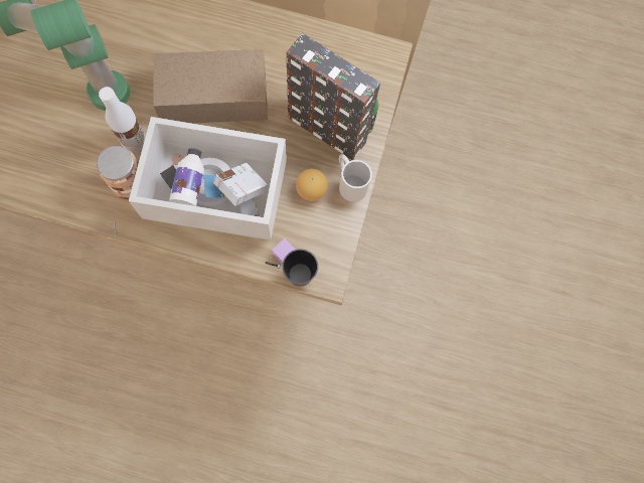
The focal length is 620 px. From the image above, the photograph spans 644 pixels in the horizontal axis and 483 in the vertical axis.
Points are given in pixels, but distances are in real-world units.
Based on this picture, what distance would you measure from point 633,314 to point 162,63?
1761 millimetres

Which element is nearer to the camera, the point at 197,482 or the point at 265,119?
the point at 265,119

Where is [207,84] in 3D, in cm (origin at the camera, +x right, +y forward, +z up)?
(-26.2, 142.5, 36.1)

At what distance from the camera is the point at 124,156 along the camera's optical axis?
133.6cm

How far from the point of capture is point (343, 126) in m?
1.361

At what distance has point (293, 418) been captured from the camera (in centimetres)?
203.3

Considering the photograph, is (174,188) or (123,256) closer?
(174,188)

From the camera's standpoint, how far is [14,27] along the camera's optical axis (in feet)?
4.611

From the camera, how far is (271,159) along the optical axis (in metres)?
1.455

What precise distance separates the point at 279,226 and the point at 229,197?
0.485ft

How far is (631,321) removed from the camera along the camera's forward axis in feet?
7.097

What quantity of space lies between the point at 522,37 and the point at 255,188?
160.7cm

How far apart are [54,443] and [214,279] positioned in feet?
2.375

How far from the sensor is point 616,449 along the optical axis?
2043 millimetres

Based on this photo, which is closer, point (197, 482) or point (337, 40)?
point (337, 40)

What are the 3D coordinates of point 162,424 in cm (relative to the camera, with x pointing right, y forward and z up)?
(-51.6, 201.3, -59.1)

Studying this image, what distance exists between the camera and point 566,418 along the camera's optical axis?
2064 mm
